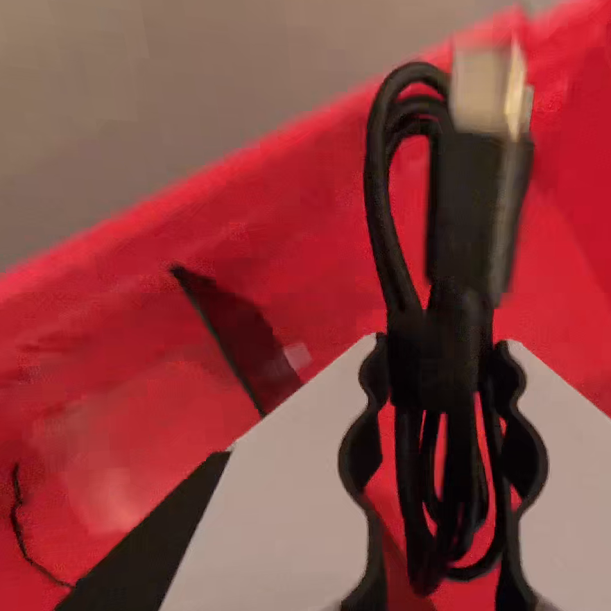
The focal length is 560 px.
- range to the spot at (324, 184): 16.9 centimeters
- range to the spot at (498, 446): 14.6 centimeters
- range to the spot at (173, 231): 15.5 centimeters
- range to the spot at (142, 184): 26.1 centimeters
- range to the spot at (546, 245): 22.6 centimeters
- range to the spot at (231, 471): 9.2 centimeters
